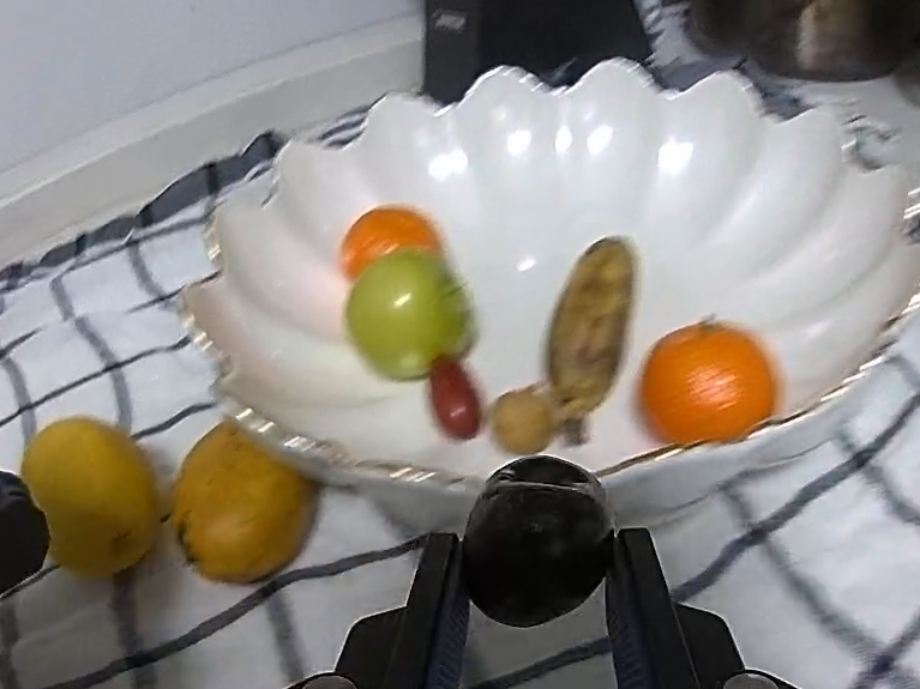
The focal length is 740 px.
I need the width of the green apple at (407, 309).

around 4.5cm

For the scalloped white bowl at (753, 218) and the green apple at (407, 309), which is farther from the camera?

the scalloped white bowl

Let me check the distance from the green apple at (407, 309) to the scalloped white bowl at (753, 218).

around 17.3cm

